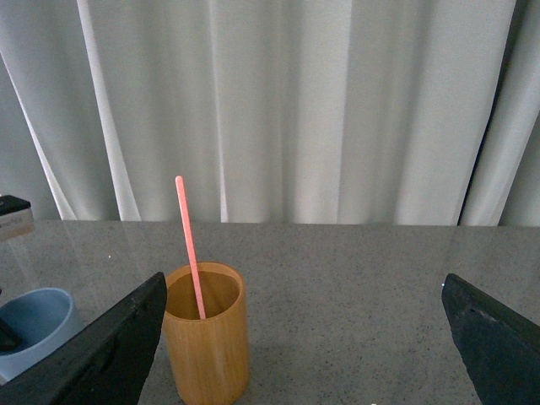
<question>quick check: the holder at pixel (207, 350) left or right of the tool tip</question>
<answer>left</answer>
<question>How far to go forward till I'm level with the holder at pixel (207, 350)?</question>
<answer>0.114 m</answer>
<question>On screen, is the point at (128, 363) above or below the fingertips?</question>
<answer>below</answer>
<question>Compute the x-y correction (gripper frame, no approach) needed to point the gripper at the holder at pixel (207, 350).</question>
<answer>left: 0.063 m, down: 0.186 m</answer>
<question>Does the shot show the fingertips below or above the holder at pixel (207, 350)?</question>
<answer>above</answer>
